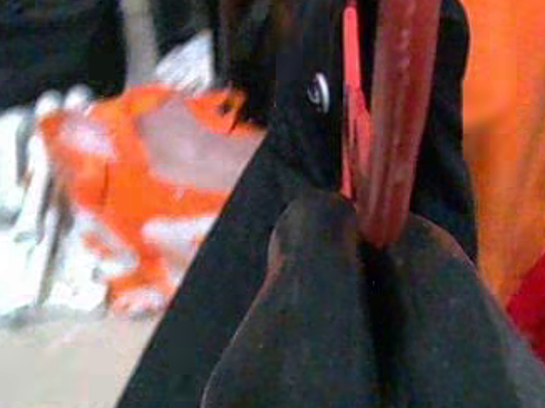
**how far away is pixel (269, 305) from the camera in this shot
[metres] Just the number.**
0.069

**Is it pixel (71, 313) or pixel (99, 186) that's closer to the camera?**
pixel (99, 186)

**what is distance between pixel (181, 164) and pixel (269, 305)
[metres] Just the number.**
0.819

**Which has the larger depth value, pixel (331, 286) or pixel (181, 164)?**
pixel (181, 164)

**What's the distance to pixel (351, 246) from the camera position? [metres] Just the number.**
0.075

